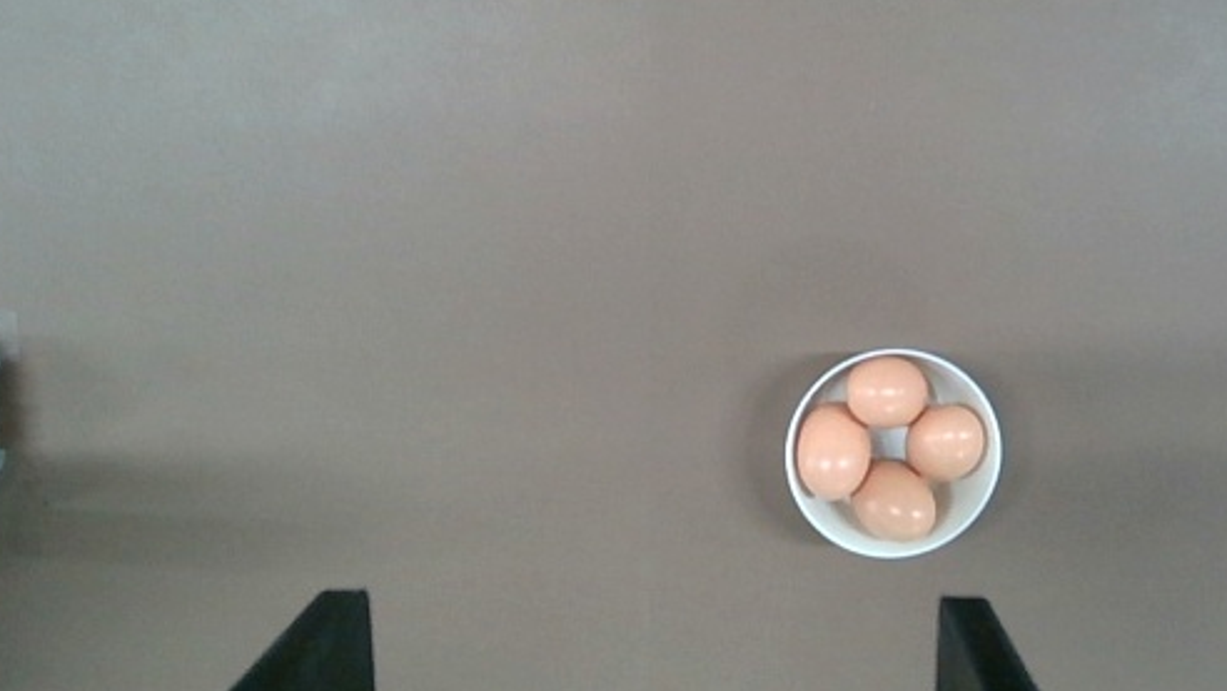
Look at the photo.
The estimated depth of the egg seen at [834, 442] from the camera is 20.8 inches.
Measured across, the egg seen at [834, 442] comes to 1.6 inches.
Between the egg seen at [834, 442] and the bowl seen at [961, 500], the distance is 3.2 inches.
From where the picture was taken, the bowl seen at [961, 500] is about 21.4 inches away.
